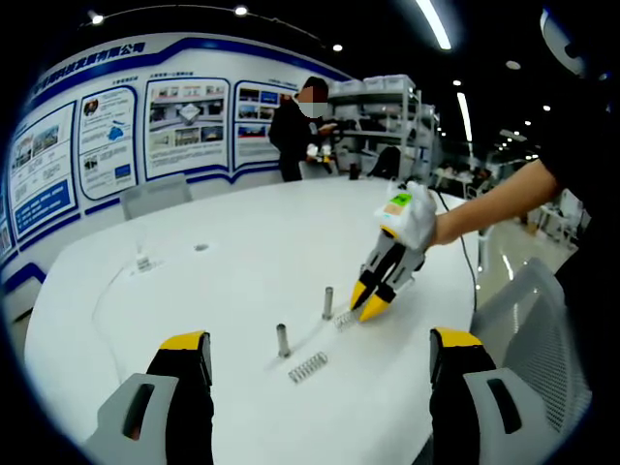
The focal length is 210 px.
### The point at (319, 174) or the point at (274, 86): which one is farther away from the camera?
point at (274, 86)

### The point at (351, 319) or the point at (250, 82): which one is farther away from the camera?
point at (250, 82)

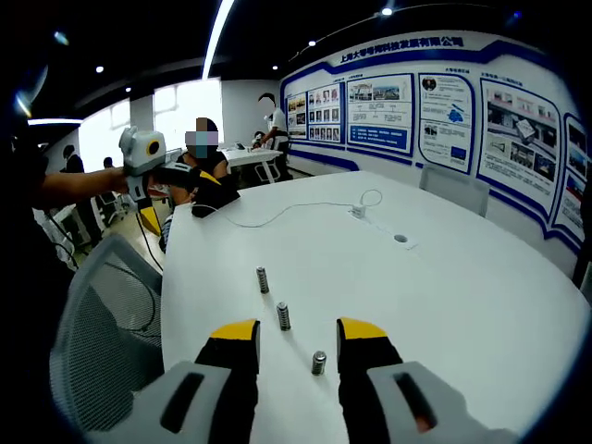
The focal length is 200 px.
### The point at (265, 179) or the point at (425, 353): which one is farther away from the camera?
point at (265, 179)

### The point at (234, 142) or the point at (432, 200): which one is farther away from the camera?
point at (234, 142)

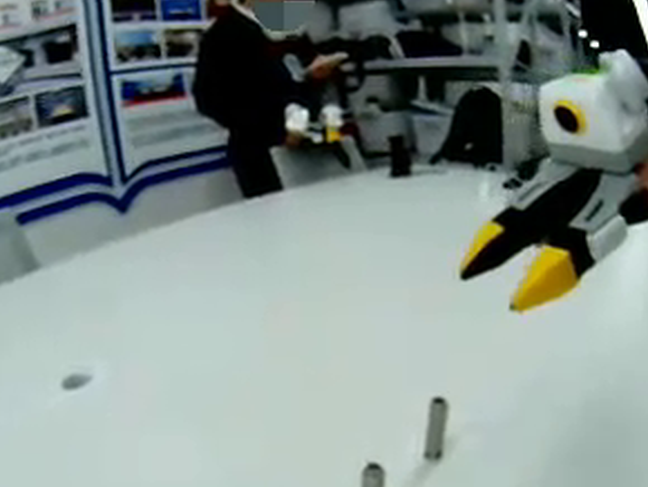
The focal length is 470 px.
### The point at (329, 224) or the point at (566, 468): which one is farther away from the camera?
point at (329, 224)

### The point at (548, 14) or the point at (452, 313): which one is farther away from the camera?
point at (548, 14)

